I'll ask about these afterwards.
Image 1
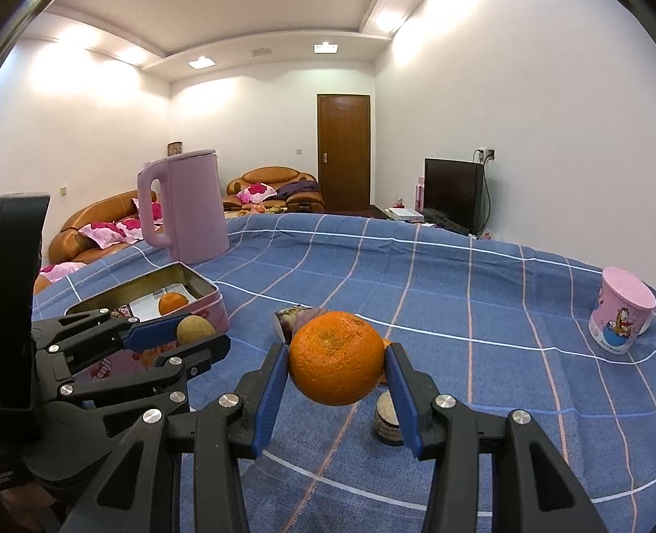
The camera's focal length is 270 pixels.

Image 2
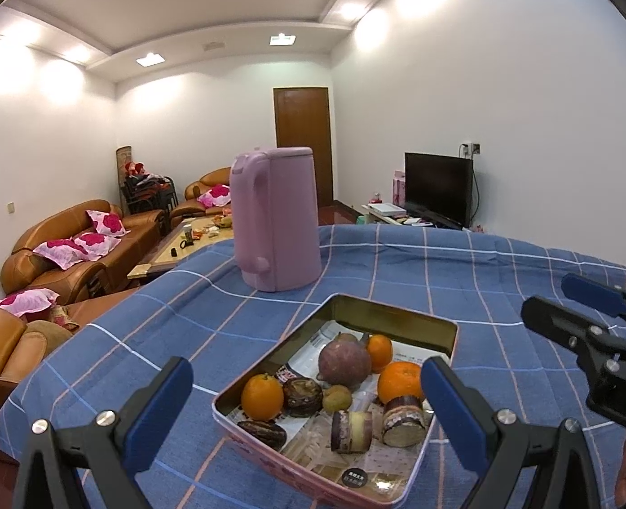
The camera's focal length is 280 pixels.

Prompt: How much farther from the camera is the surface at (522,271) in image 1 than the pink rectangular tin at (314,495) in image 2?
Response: 18.6 cm

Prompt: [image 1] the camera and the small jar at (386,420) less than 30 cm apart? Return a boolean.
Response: True

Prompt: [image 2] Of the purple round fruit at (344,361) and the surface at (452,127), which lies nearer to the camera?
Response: The purple round fruit at (344,361)

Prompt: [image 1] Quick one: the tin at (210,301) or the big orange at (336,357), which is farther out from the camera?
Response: The tin

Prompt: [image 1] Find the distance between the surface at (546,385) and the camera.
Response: 16.3 cm

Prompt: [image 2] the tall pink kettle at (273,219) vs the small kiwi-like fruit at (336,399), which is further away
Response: The tall pink kettle

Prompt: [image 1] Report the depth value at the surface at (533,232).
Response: 106.2 cm

